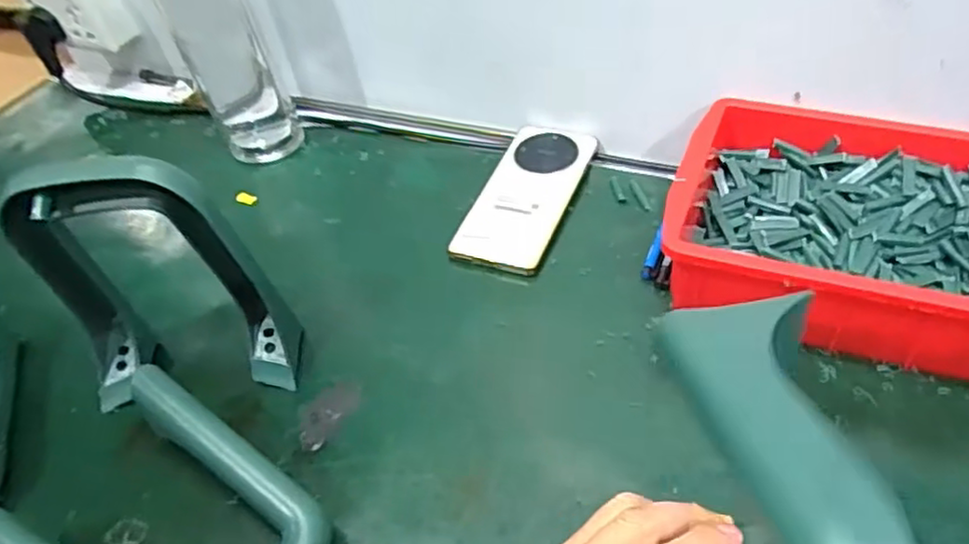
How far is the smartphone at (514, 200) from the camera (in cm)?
55.0
